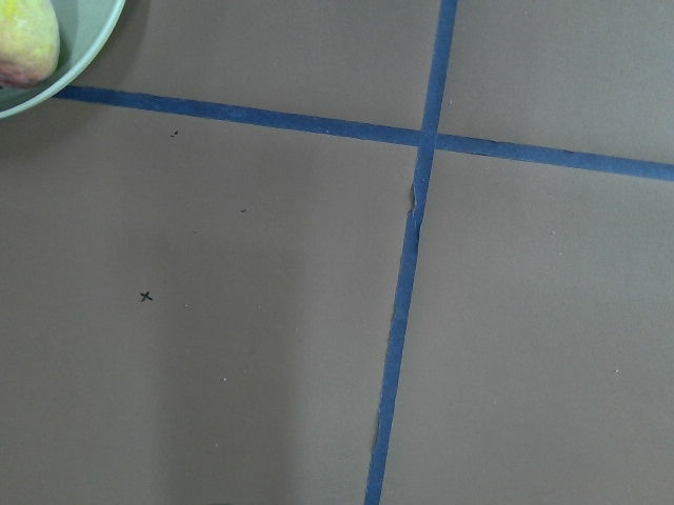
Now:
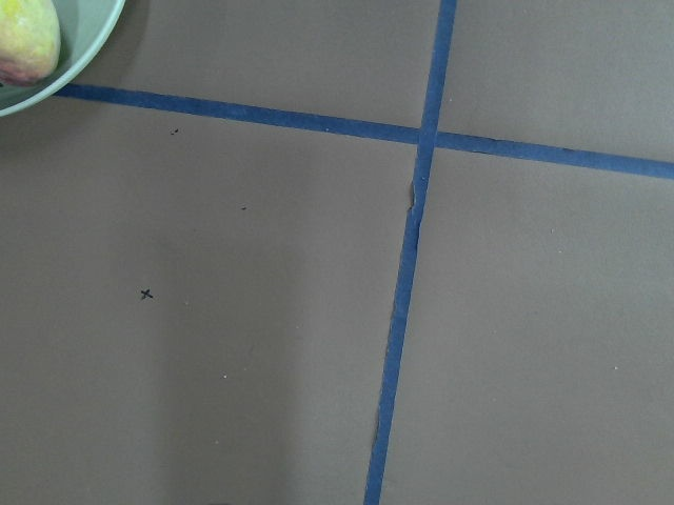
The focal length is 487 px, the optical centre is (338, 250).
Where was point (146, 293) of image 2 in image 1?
[146, 295]
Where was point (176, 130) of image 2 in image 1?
[176, 132]
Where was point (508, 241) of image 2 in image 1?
[508, 243]
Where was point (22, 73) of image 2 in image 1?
[22, 75]
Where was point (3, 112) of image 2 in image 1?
[2, 114]
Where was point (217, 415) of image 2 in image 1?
[217, 417]
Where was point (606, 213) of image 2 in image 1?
[607, 215]
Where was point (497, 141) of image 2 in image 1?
[498, 143]
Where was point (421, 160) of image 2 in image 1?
[422, 162]
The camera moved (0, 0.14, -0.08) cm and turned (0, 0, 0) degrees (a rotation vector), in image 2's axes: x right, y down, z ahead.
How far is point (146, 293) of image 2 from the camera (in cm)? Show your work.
In image 1: (146, 295)
Lens distortion: small
Corrected for the turn = (146, 295) rotated by (0, 0, 0) degrees = (146, 295)
Disparity in y = 295 - 293 = 2 px, too small to triangulate
Estimated depth ≈ 32.0 cm
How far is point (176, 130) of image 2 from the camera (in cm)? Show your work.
In image 1: (176, 132)
Lens distortion: small
Corrected for the turn = (176, 132) rotated by (0, 0, 0) degrees = (176, 132)
Disparity in y = 132 - 130 = 2 px, too small to triangulate
Estimated depth ≈ 31.2 cm
